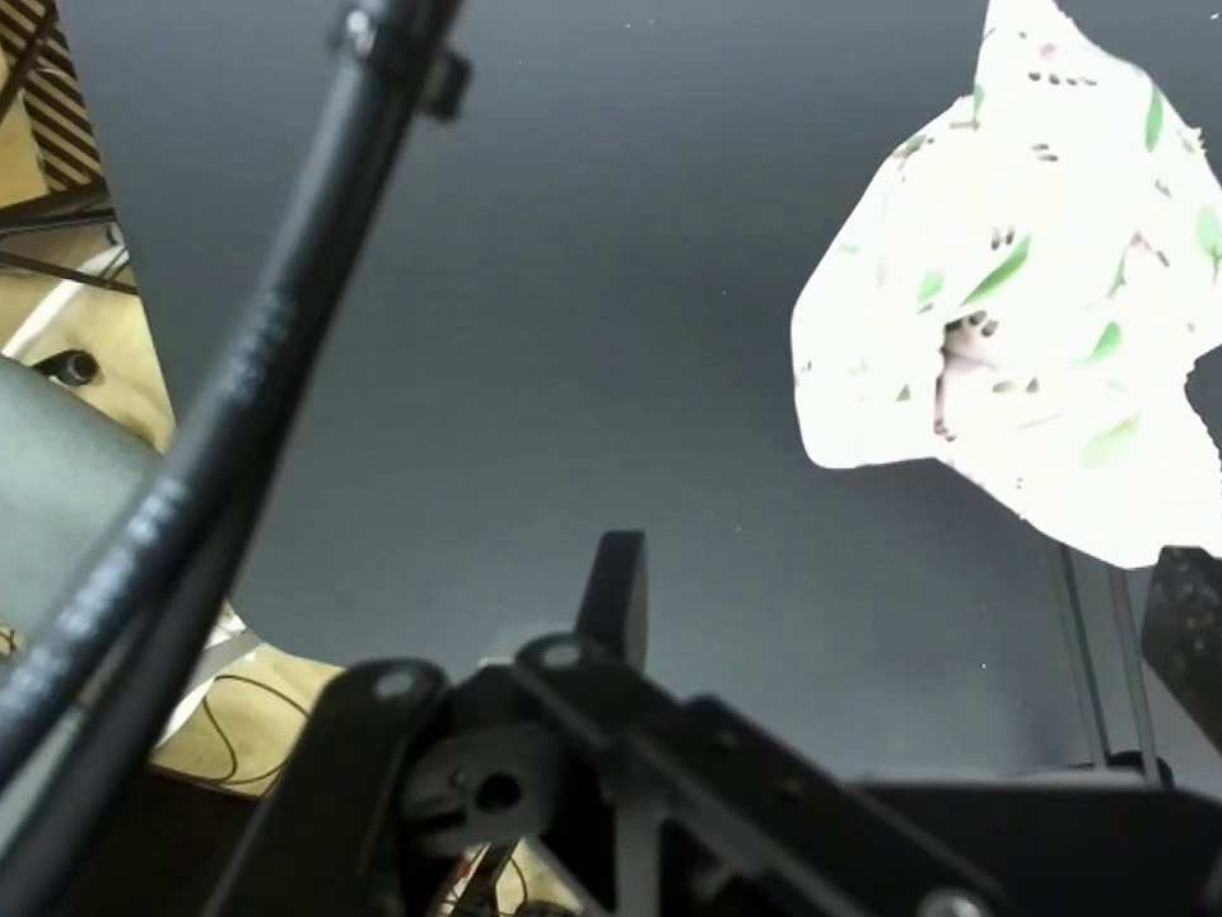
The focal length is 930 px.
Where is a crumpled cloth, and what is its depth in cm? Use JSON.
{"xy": [1026, 294], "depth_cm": 19.2}
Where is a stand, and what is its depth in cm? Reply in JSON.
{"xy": [1104, 676], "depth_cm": 55.0}
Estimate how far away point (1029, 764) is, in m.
0.601
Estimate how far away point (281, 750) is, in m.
2.385
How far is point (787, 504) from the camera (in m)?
0.549
